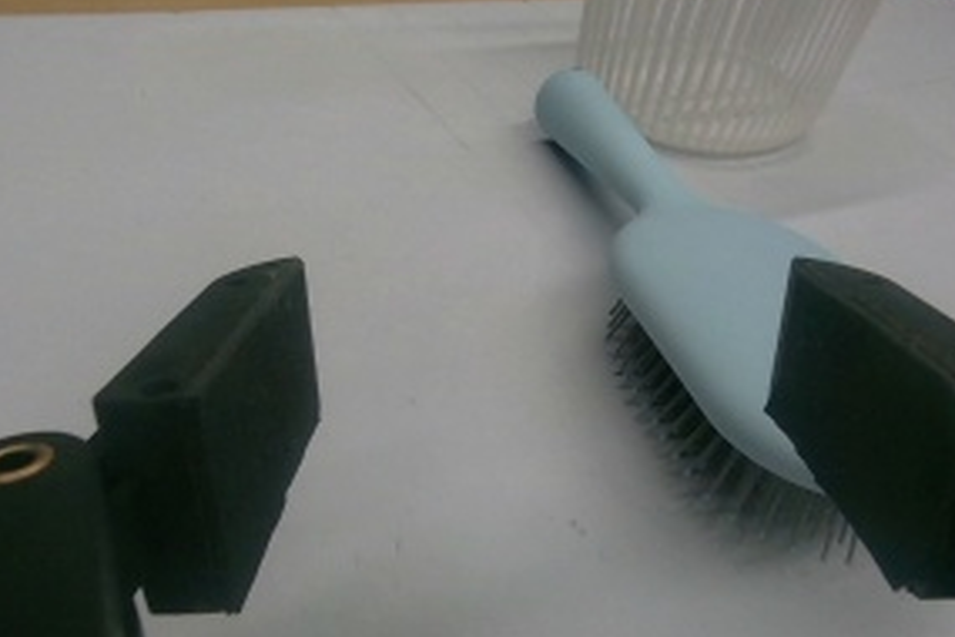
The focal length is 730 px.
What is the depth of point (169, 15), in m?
0.344
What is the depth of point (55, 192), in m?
0.231
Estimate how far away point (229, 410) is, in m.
0.078
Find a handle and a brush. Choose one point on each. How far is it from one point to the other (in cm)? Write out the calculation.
Handle: pixel (584, 122), depth ≈ 27.5 cm
Brush: pixel (705, 256), depth ≈ 19.9 cm
Difference in the image plane ≈ 6.6 cm
Depth difference = 27.5 − 19.9 = 7.6 cm
Distance = √(difference in the image plane² + depth difference²) = √(6.6² + 7.6²) = 10.1 cm
